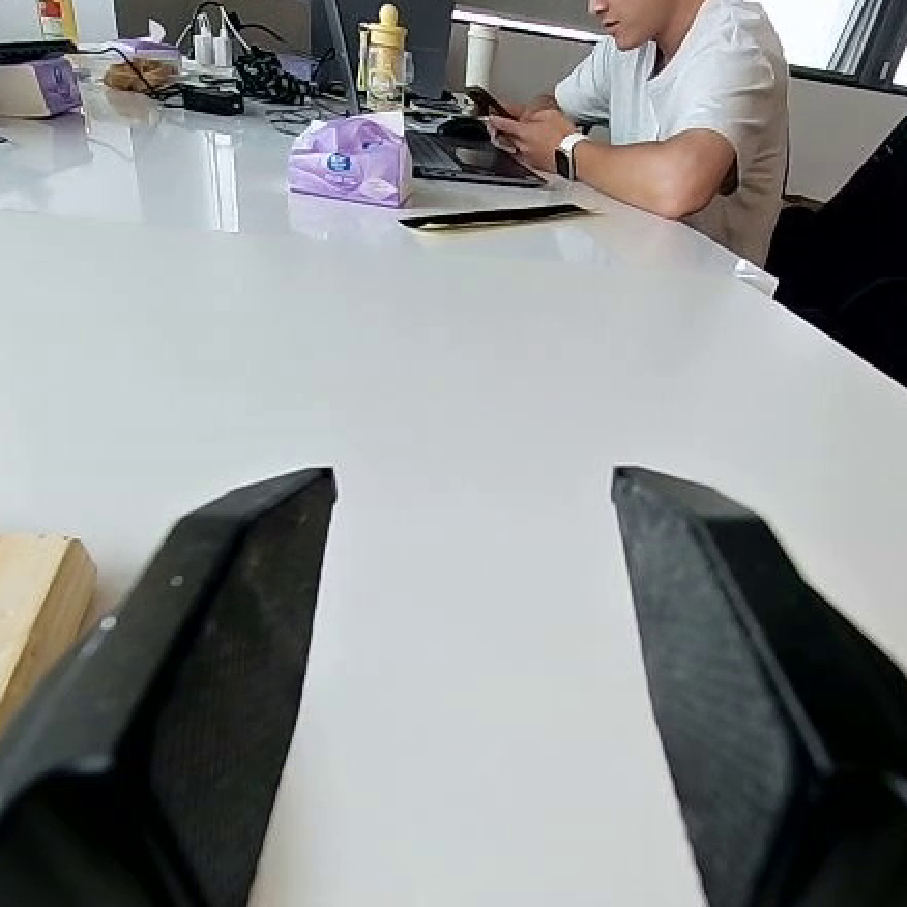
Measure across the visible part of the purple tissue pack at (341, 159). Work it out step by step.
True span ≈ 11.9 cm
Edges: (290, 159), (411, 159)
Span in the image = 411 − 290 = 121 px
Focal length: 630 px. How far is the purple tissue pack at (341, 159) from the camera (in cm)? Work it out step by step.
Depth = focal length × true span ÷ span in the image = 630 × 11.9 ÷ 121 = 62.0 cm
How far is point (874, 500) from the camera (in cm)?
29.3
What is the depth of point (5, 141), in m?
0.629
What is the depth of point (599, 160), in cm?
85.0
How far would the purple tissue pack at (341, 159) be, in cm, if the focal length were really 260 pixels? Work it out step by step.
Depth = focal length × true span ÷ span in the image = 260 × 11.9 ÷ 121 = 25.6 cm
